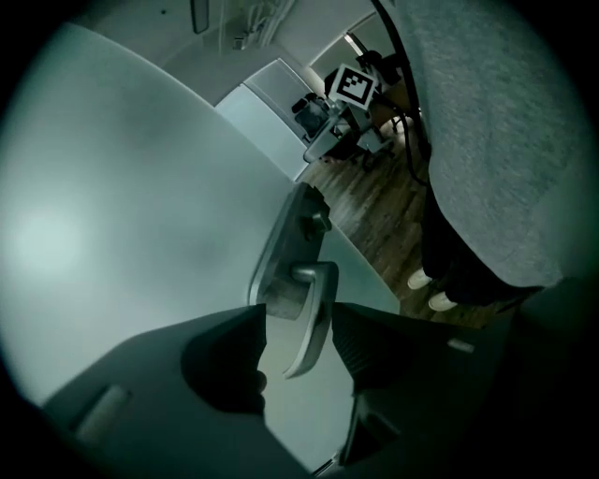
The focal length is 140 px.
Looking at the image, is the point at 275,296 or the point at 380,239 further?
the point at 380,239

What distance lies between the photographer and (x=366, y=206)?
4.366 feet

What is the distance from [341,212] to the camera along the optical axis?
154.1cm

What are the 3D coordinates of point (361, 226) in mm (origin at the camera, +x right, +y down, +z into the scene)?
(578, -100, 1255)

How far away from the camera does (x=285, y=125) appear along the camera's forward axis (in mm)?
2394

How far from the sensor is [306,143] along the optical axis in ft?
8.80

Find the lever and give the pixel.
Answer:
[318, 290]

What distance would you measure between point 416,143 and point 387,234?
127.8 centimetres

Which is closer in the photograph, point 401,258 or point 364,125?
point 364,125

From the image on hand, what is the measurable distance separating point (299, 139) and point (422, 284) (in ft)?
10.32

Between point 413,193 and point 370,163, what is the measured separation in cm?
81.9

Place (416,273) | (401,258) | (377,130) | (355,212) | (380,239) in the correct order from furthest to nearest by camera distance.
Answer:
(355,212) > (380,239) > (401,258) > (416,273) > (377,130)

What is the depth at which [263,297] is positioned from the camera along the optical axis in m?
0.14

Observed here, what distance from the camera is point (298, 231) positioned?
172mm

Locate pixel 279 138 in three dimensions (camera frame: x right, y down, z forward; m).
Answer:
(-0.408, -1.964, 2.456)

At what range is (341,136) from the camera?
0.22m

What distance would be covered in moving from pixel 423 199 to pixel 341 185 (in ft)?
3.44

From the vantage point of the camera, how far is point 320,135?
22.4 cm
